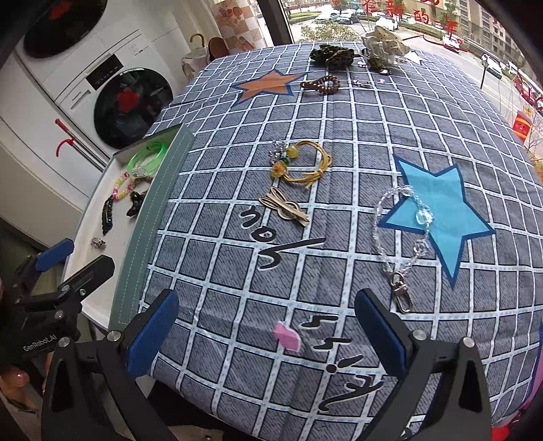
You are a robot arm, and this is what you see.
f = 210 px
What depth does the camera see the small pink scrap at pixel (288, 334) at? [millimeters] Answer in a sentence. Relative to the camera, the small pink scrap at pixel (288, 334) sits at a depth of 140 millimeters.
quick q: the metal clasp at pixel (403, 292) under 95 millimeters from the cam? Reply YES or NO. NO.
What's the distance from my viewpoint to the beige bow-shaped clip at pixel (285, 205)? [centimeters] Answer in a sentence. Seen from the camera, the beige bow-shaped clip at pixel (285, 205) lies at a depth of 18.6 centimeters.
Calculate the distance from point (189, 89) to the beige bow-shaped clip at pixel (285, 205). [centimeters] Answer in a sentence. The Euclidean distance from point (189, 89) to the beige bow-shaped clip at pixel (285, 205) measures 48.9 centimeters.
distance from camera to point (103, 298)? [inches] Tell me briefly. The z-distance from the camera to point (103, 298) is 8.4 inches.
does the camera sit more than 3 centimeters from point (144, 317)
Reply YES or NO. YES.
